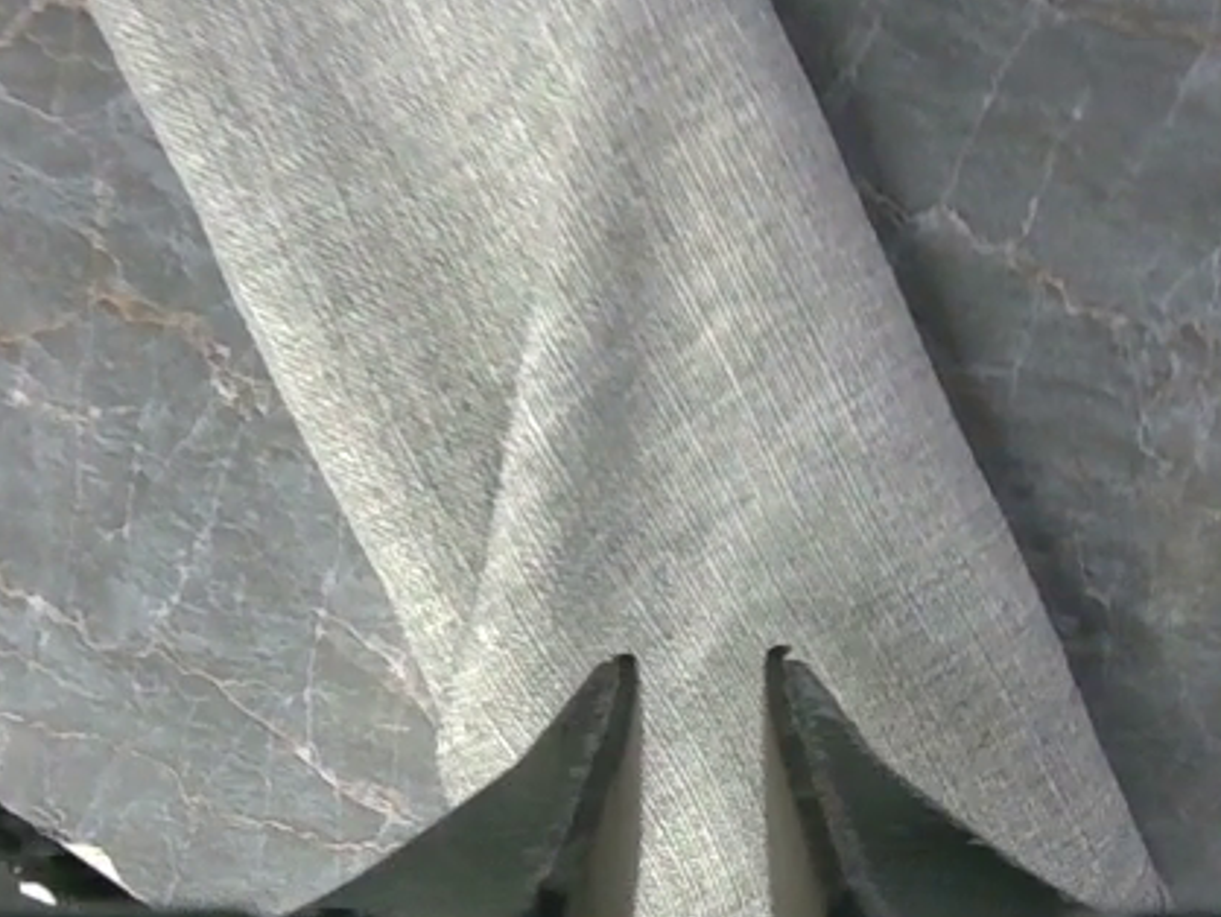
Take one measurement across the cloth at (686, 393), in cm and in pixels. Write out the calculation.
Physical size: about 7.8 cm
Endpoints: (363, 545), (897, 295)
Apparent size = sqrt((897 - 363)^2 + (545 - 295)^2) = 590 px
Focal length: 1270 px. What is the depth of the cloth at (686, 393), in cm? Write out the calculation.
Depth = focal length * physical size / apparent size = 1270 * 7.8 / 590 = 16.8 cm
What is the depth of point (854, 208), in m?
0.16
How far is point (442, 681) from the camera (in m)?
0.17
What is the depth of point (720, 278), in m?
0.15
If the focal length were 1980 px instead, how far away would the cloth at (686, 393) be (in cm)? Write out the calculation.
Depth = focal length * physical size / apparent size = 1980 * 7.8 / 590 = 26.2 cm
